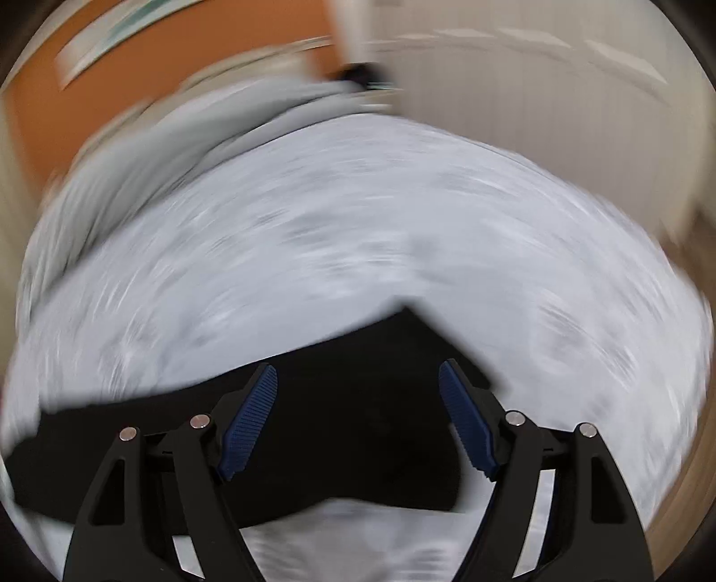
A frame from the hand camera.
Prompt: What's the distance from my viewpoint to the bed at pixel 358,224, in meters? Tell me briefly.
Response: The camera depth at the bed at pixel 358,224 is 0.360m.

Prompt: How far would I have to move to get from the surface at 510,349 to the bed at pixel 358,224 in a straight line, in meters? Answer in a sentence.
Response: The surface at 510,349 and the bed at pixel 358,224 are 0.245m apart.

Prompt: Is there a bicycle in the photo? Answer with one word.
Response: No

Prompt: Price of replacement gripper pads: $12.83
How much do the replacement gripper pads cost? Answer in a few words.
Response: They cost $12.83

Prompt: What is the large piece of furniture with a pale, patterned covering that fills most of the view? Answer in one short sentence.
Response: It is a bed.

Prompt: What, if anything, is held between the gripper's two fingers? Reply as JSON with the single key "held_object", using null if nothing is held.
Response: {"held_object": null}

